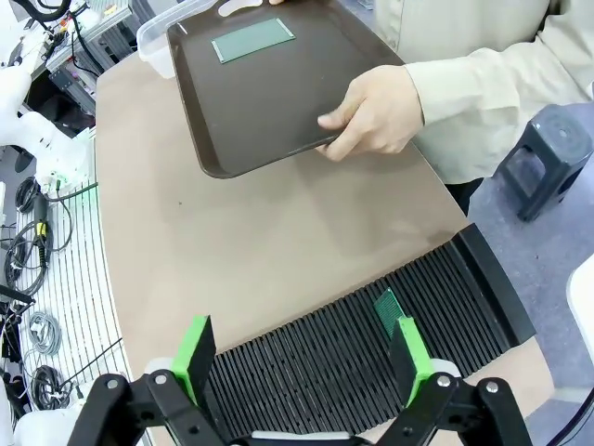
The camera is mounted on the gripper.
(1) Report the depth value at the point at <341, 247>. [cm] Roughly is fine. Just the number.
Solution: 49
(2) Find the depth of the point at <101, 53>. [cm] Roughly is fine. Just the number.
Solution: 148
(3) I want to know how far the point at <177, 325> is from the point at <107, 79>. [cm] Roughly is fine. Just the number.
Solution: 77
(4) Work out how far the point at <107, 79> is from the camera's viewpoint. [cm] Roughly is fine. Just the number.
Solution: 81
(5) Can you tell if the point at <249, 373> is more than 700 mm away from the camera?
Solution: nope
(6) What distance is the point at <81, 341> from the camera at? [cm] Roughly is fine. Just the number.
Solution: 68
